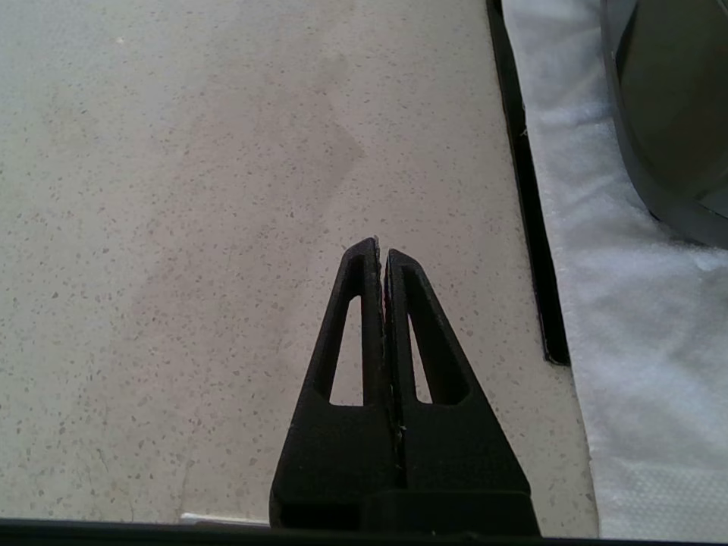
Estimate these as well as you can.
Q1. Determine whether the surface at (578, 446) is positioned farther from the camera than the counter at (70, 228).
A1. No.

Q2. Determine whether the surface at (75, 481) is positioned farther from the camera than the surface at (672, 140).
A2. No.

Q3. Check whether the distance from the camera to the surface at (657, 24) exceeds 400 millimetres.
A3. No.

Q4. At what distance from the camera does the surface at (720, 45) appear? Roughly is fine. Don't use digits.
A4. Two hundred fifty-two millimetres.

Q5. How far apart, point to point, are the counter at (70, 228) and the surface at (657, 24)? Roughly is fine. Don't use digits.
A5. Three hundred ninety millimetres.

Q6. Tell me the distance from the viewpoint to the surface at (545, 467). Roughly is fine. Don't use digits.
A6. Two hundred eighty millimetres.

